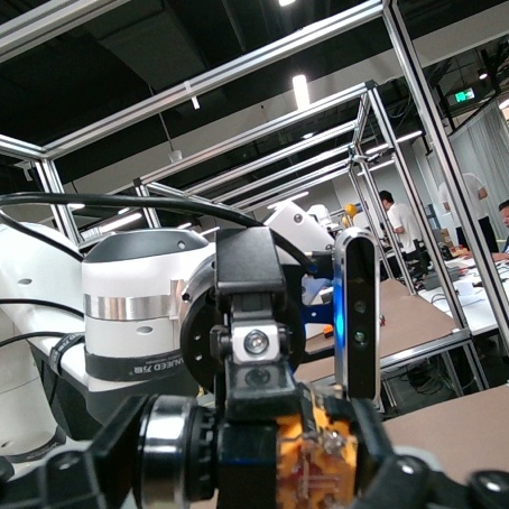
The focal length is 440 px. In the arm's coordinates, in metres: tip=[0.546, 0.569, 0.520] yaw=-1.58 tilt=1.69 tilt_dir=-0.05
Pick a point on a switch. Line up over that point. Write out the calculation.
Switch: at (307, 469)
Where the gripper would land: (253, 415)
Gap right in the picture ≈ 0.016 m
Gap up in the picture ≈ -0.038 m
Picture right, in the arm's axes = (cos(yaw), sin(yaw)) = (cos(-1.58), sin(-1.58)) = (-0.009, -1.000)
Picture up, in the arm's axes = (-sin(yaw), cos(yaw)) = (1.000, -0.009)
Move = gap right * picture right + gap up * picture up = 0.016 * (-0.009, -1.000) + (-0.038) * (1.000, -0.009) = (-0.038, -0.016) m
Target = tip + move = (0.546, 0.569) + (-0.038, -0.016) = (0.508, 0.553) m
Length of the move = sqrt((-0.038)^2 + (-0.016)^2) = 0.041 m
Lined up to begin with (within 0.02 m)? 0.041 >= 0.02, so no
